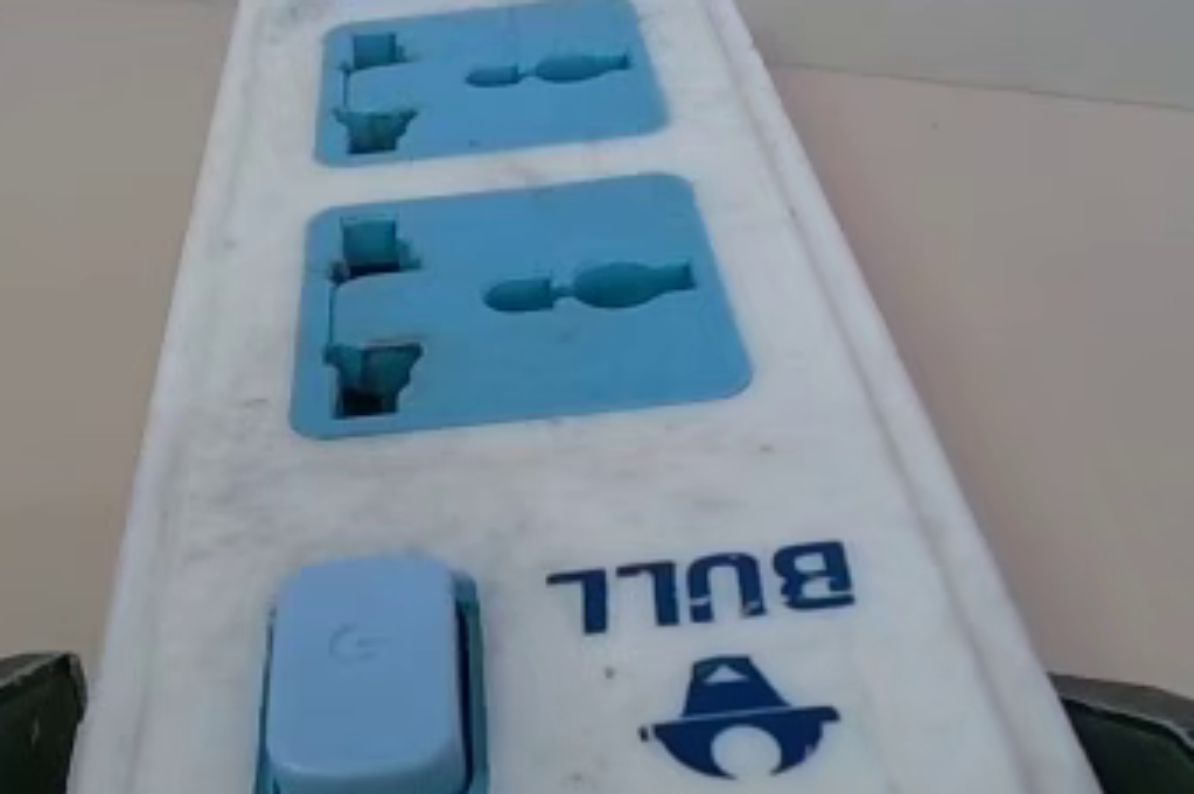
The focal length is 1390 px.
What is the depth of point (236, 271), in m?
0.114
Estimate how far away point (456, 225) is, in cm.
11.3
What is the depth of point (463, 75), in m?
0.132
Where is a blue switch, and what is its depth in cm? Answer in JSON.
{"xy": [362, 687], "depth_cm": 7.5}
